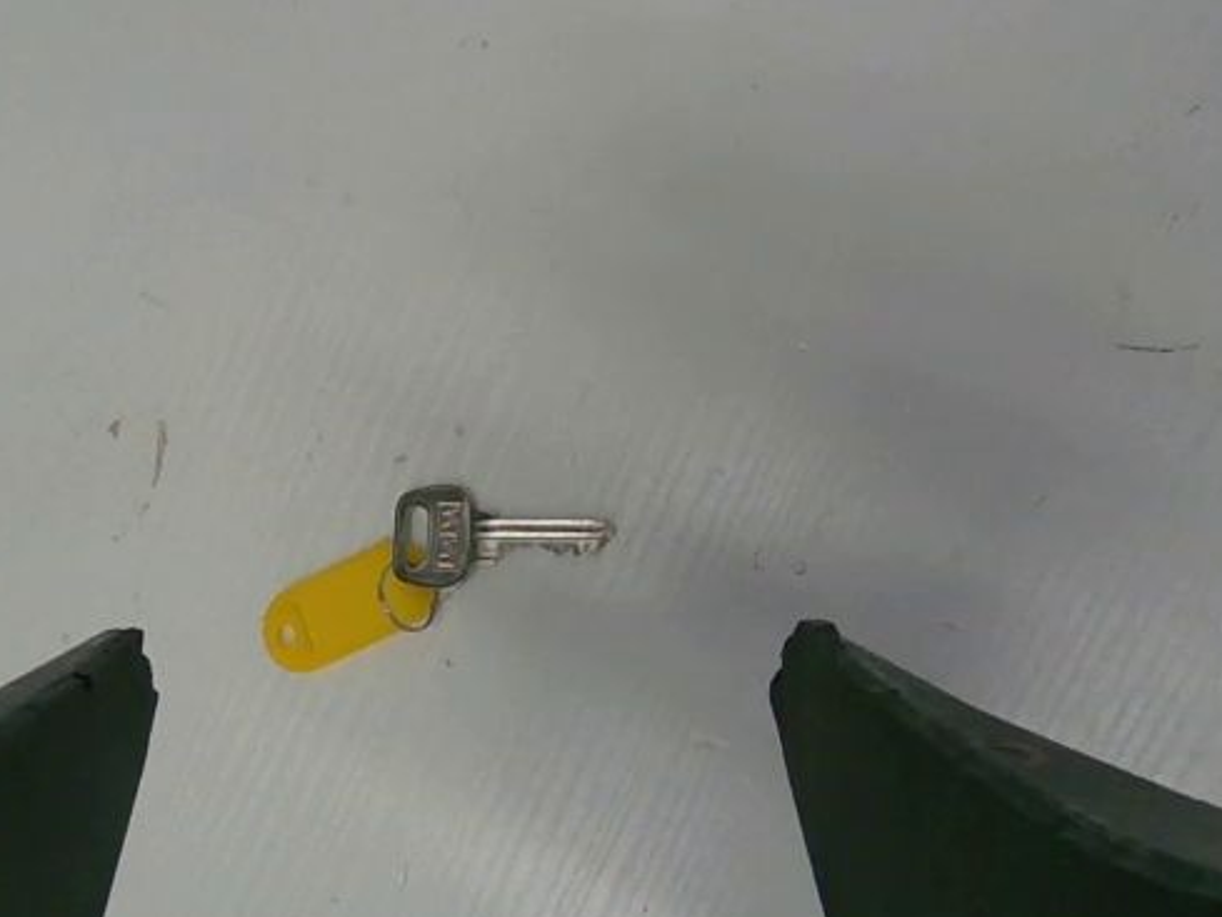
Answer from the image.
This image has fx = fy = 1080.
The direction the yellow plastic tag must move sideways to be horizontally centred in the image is right.
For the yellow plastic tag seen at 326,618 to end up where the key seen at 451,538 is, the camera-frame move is 31 millimetres to the right, 20 millimetres up and 12 millimetres back.
